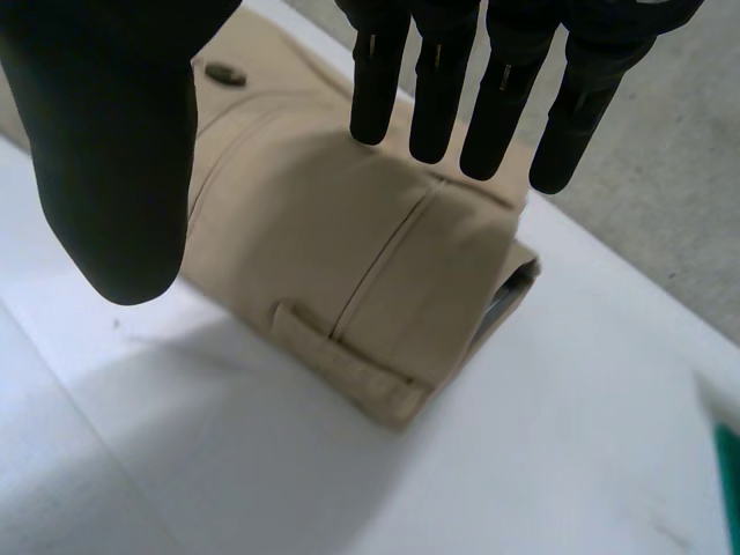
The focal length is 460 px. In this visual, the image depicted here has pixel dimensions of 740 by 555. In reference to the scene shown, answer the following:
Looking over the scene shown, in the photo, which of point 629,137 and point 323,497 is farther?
point 629,137

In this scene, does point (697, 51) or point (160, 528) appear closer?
point (160, 528)

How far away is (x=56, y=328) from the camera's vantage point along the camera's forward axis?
0.137 metres

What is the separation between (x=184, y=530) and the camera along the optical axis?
0.113 m

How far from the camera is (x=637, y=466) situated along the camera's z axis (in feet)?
0.733

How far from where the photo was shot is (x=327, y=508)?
0.441ft

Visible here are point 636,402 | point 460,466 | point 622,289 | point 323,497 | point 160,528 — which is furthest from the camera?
point 622,289

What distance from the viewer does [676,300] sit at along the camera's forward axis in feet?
1.675

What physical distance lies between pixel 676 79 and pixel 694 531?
44.2 centimetres

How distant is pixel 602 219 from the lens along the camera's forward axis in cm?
53.3

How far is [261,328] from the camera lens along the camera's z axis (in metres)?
0.171

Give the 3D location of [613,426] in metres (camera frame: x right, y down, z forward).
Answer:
(0.131, 0.081, 0.240)

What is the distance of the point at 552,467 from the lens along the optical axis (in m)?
0.193

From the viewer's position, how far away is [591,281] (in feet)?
1.328

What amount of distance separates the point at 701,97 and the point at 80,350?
0.569 m

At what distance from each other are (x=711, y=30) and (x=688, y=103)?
0.217 feet

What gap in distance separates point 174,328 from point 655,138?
527mm

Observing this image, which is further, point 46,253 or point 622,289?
point 622,289

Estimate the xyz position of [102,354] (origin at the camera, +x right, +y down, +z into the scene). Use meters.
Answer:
(-0.080, 0.024, 0.137)

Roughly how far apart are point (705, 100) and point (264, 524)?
55.4 centimetres

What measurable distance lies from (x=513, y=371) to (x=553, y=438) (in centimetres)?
3.8

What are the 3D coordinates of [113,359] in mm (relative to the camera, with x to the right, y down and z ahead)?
(-77, 26, 138)

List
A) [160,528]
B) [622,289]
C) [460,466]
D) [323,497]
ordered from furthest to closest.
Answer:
[622,289] → [460,466] → [323,497] → [160,528]
